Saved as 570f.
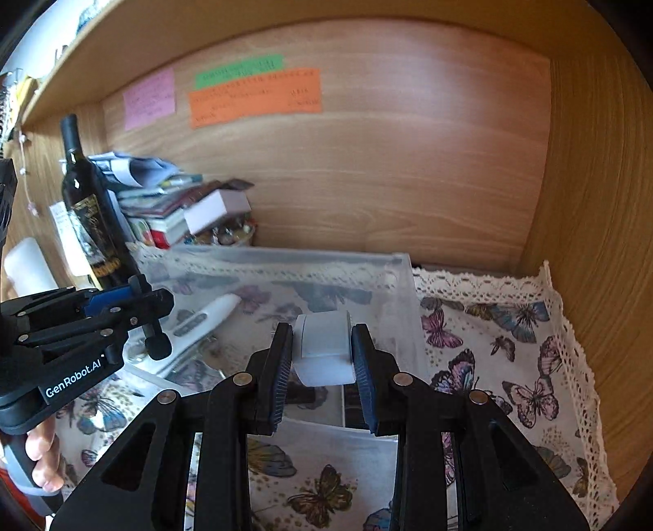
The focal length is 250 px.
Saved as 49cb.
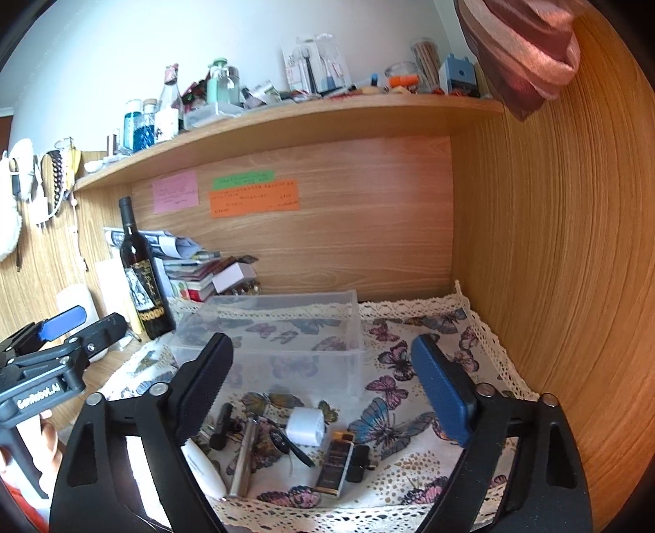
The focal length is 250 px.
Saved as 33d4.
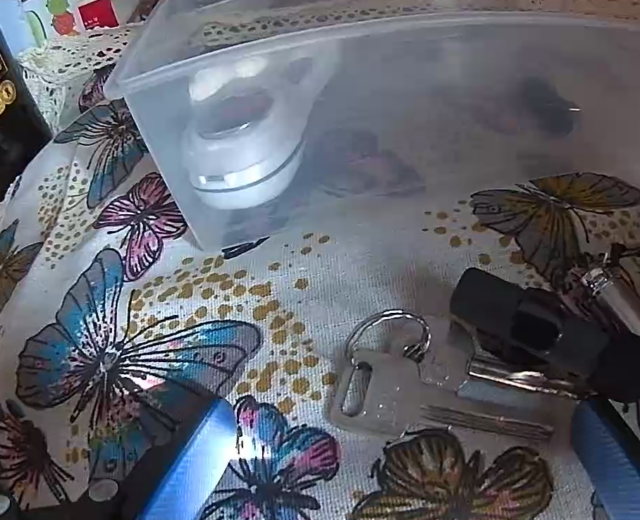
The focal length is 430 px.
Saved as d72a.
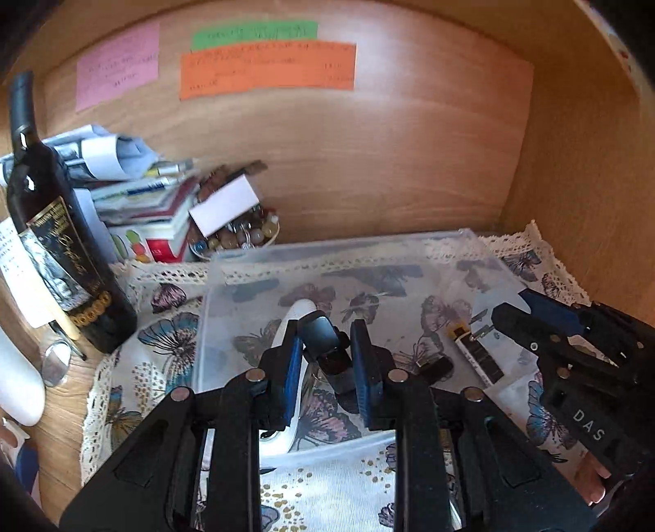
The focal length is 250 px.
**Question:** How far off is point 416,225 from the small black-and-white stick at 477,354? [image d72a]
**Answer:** ~23.9 cm

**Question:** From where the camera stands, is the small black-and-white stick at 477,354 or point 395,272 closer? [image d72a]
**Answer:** the small black-and-white stick at 477,354

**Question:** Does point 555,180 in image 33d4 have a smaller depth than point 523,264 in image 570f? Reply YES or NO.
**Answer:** YES

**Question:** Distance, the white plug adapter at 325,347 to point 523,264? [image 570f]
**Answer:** ~35.2 cm

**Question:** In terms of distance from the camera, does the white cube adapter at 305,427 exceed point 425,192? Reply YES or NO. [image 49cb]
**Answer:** NO

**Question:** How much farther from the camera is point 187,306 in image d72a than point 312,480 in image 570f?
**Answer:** 9.2 cm

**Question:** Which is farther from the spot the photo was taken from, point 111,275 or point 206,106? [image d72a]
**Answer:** point 206,106

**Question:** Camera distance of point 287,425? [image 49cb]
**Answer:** ~20.7 cm

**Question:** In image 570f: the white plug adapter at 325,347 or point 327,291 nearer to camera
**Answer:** the white plug adapter at 325,347

